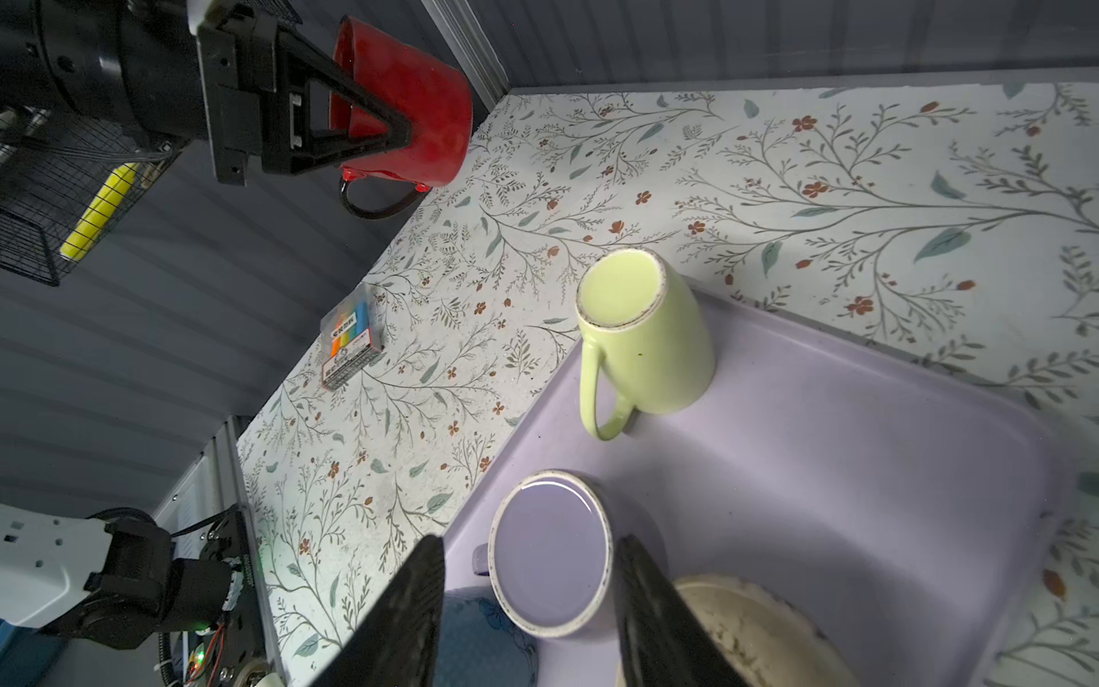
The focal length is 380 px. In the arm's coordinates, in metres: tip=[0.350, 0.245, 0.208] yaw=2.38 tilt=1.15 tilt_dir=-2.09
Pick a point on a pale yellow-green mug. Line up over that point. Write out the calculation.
Pale yellow-green mug: pixel (639, 316)
Going straight down, the gripper lands at: (678, 597)
Gap right in the picture ≈ 0.025 m (measured in the arm's xy plane; from this camera angle, the point appears left of the landing spot)
Gap up in the picture ≈ 0.120 m
Picture right, in the arm's axes = (cos(yaw), sin(yaw)) = (cos(2.38), sin(2.38)) = (-0.724, 0.690)
Picture up, in the arm's axes = (-sin(yaw), cos(yaw)) = (-0.690, -0.724)
Move = gap right × picture right + gap up × picture up = 0.025 × (-0.724, 0.690) + 0.120 × (-0.690, -0.724) = (-0.101, -0.070) m
New position = tip + move = (0.350, 0.245) + (-0.101, -0.070) = (0.249, 0.175) m
Length of the move = √((-0.101)² + (-0.070)²) = 0.123 m
Already lined up (within 0.02 m)? 0.123 ≥ 0.02, so no
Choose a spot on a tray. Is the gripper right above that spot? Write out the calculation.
Tray: pixel (849, 478)
Going straight down, the gripper lands at: (678, 597)
Gap right in the picture ≈ 0.107 m
Gap up in the picture ≈ 0.050 m
Picture right, in the arm's axes = (cos(yaw), sin(yaw)) = (cos(2.38), sin(2.38)) = (-0.724, 0.690)
Picture up, in the arm's axes = (-sin(yaw), cos(yaw)) = (-0.690, -0.724)
Move = gap right × picture right + gap up × picture up = 0.107 × (-0.724, 0.690) + 0.050 × (-0.690, -0.724) = (-0.112, 0.038) m
New position = tip + move = (0.350, 0.245) + (-0.112, 0.038) = (0.238, 0.283) m
Length of the move = √((-0.112)² + 0.038²) = 0.118 m
Lined up (within 0.02 m)? 0.118 ≥ 0.02, so no
